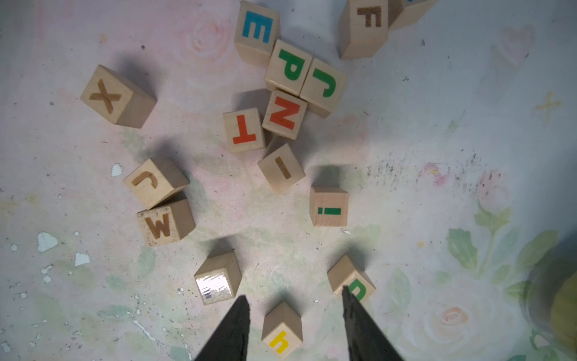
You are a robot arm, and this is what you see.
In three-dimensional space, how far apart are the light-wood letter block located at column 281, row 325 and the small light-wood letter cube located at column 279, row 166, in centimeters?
14.0 cm.
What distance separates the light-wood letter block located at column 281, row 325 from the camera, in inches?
7.5 in.
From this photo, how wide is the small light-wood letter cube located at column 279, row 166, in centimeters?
2.9 cm.
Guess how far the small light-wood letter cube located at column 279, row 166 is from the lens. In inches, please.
6.6 in.
